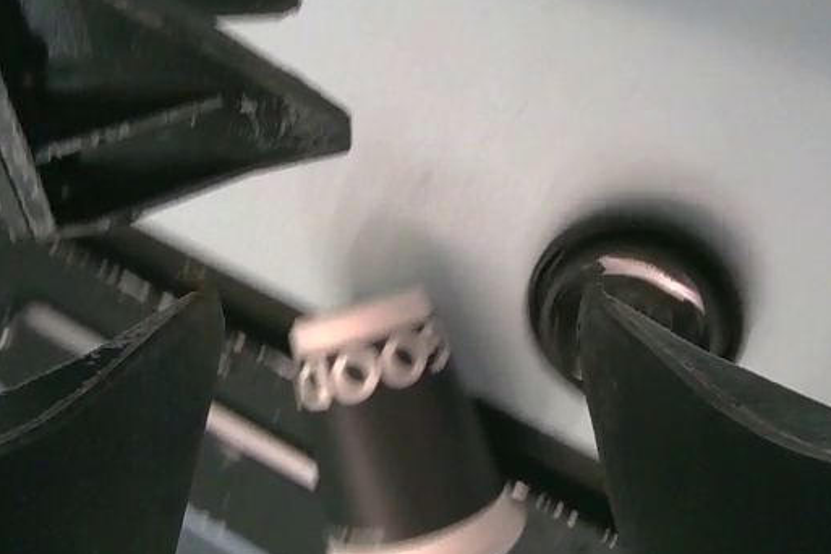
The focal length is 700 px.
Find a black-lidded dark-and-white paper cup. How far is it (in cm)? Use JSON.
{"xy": [425, 511], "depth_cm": 27.3}
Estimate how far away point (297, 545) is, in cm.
38.6
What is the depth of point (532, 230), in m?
0.311
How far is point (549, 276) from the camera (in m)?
0.299
